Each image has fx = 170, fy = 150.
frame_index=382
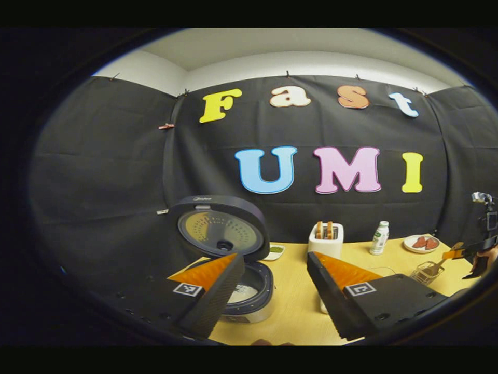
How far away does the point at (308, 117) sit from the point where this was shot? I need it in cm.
79.1
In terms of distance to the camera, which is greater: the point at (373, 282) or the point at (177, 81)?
point at (177, 81)
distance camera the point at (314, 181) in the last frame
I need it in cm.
81.3
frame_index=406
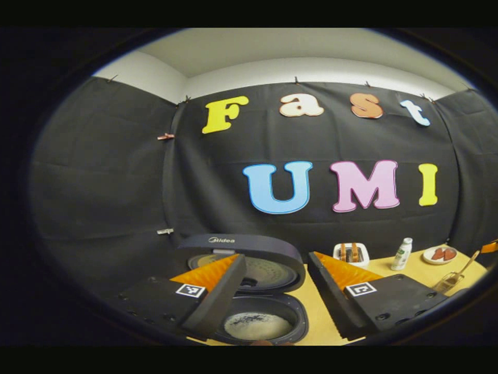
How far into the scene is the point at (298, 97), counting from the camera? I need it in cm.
77.8
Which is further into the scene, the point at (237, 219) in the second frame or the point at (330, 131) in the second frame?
point at (237, 219) in the second frame
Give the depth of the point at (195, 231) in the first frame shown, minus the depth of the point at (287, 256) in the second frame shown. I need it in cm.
20.0
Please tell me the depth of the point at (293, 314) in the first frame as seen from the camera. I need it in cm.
30.8
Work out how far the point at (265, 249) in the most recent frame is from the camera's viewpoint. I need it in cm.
19.8
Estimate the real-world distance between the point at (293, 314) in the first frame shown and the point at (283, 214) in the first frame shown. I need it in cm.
62.7
